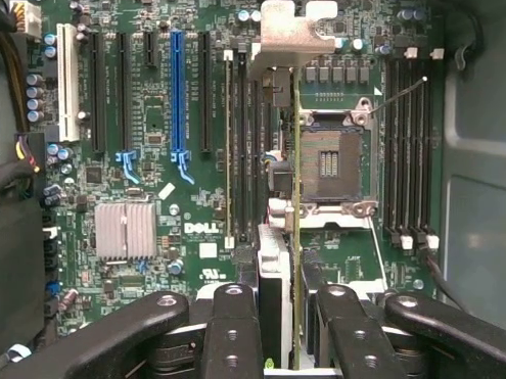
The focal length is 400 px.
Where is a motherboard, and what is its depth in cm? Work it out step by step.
Pixel: (165, 139)
Opposite edges: (48, 157), (440, 138)
Span in pixels = √((440 − 48)² + (157 − 138)²) = 392 px
Physical span ≈ 30.2 cm
Depth = focal length × physical span ÷ span in pixels = 400 × 30.2 ÷ 392 = 30.8 cm
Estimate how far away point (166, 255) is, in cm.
31.5
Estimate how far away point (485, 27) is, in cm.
26.9
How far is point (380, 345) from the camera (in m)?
0.080
